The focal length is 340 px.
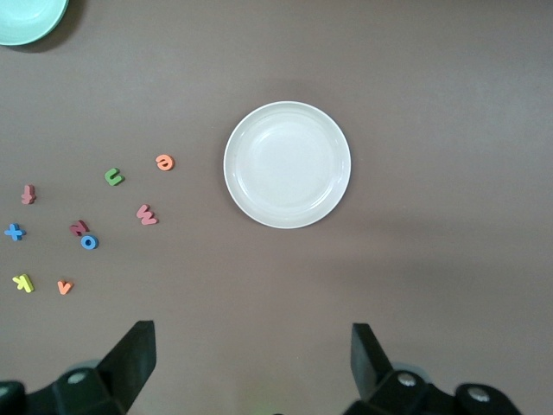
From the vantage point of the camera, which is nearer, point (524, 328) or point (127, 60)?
point (127, 60)

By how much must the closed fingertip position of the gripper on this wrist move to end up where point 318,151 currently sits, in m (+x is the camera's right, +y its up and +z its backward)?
(0.074, 0.151, -0.370)

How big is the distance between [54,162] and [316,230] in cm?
45.5

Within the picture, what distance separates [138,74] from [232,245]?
12.40 inches

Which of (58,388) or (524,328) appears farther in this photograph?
(524,328)

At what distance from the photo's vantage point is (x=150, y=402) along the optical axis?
64.7cm

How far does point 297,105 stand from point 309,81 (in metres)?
0.048

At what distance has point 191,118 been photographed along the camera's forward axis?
537 millimetres

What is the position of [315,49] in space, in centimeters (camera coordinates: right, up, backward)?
(5.7, 24.4, -51.1)

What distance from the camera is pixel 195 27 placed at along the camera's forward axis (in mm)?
508

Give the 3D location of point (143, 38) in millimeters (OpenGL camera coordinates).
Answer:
(-209, 264, -513)

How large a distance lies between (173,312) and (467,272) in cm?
52.6

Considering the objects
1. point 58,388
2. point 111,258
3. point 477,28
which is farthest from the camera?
point 111,258

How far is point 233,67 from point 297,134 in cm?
14.3

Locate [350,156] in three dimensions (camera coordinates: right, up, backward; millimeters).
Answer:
(116, 84, -542)

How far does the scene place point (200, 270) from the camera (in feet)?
1.932

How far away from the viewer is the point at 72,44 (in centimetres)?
51.8

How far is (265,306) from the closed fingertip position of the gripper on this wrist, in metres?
0.449

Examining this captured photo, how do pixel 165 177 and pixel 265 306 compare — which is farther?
pixel 265 306

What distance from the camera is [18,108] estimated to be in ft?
1.772

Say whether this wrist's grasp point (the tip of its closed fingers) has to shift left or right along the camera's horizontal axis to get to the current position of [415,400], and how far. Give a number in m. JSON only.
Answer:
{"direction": "right", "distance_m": 0.050}

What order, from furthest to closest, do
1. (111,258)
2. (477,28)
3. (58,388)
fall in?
(111,258) > (477,28) > (58,388)

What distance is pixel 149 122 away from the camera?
540 millimetres

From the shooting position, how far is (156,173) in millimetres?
556

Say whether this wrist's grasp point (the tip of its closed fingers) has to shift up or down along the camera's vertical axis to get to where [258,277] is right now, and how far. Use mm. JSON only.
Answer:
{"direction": "down", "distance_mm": 60}

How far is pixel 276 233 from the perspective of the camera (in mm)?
571

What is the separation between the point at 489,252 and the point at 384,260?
0.585 ft
